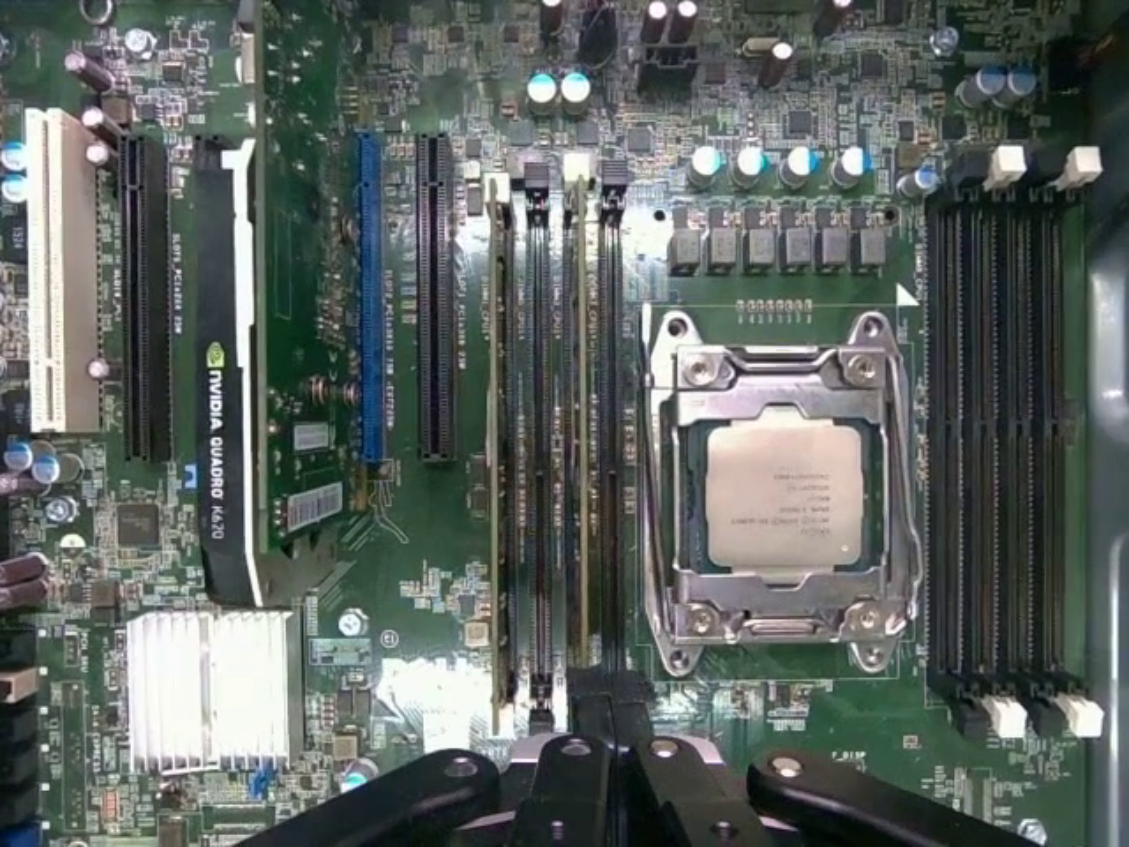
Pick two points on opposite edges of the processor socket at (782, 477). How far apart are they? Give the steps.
Physical span ≈ 8.2 cm
Edge pixels: (782, 346), (782, 641)
Span in pixels = 641 - 346 = 295 px
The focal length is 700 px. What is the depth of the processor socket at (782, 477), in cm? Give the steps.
Depth = focal length * physical span / span in pixels = 700 * 8.2 / 295 = 19.5 cm
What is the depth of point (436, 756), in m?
0.107
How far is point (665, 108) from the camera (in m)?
0.198
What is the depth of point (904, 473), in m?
0.194
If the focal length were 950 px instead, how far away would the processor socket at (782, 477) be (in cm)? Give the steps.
Depth = focal length * physical span / span in pixels = 950 * 8.2 / 295 = 26.4 cm
